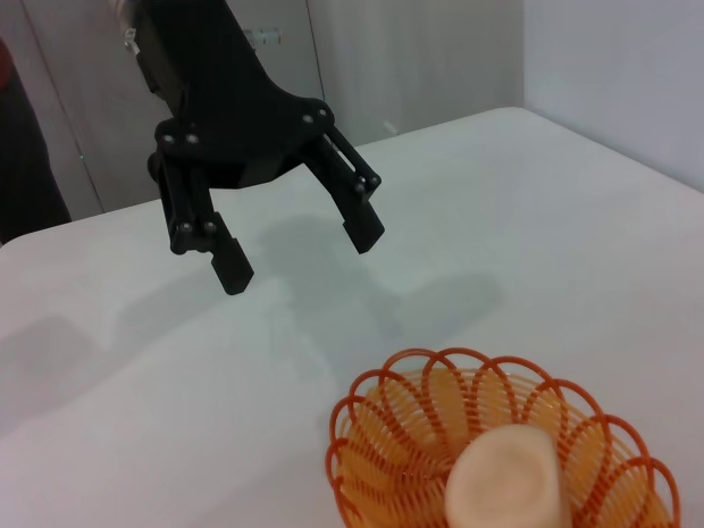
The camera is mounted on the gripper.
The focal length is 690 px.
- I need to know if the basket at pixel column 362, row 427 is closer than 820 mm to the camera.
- yes
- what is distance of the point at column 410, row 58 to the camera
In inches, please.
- Somewhere near 49.1 in.
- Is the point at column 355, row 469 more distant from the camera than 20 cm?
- yes
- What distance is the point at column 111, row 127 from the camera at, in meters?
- 2.074 m, roughly.
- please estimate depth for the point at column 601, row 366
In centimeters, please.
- Roughly 45.0 cm from the viewpoint.
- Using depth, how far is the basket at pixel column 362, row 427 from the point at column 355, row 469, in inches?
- They're about 1.0 in apart.
